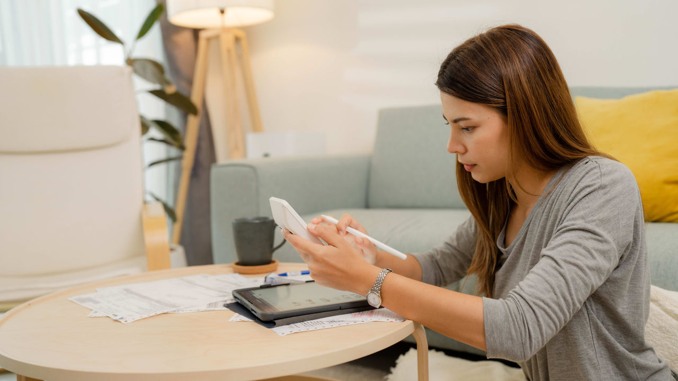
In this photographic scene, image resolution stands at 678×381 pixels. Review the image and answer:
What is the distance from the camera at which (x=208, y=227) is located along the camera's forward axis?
2.90 metres

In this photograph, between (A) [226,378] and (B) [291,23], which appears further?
(B) [291,23]

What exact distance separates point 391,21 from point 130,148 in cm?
142

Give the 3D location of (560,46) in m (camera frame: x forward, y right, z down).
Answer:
(2.07, 0.91, -0.59)

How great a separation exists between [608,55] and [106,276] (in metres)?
1.98

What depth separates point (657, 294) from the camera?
101 centimetres

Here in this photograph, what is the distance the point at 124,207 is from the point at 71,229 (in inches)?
6.7

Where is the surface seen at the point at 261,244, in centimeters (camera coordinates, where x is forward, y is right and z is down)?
(106, -16, 11)

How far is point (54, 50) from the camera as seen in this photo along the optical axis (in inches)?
95.5

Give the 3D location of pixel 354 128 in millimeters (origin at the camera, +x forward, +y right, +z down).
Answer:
(2697, 80, -329)

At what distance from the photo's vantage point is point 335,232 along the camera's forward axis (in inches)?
29.9

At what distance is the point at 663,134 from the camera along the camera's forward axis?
4.61 ft

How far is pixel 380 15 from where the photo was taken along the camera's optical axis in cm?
253

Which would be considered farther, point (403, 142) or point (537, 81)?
point (403, 142)

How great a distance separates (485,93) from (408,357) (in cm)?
86

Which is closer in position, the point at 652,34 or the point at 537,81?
the point at 537,81

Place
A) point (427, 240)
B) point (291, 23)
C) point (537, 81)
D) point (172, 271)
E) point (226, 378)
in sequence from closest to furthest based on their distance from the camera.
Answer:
point (226, 378), point (537, 81), point (172, 271), point (427, 240), point (291, 23)

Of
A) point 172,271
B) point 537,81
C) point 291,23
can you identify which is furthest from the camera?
point 291,23

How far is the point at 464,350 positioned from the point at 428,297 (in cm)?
79

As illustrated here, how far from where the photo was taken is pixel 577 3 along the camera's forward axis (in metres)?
2.02

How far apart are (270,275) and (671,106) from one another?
125 centimetres

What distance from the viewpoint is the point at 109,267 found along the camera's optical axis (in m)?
1.63

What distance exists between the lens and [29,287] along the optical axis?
4.62 feet
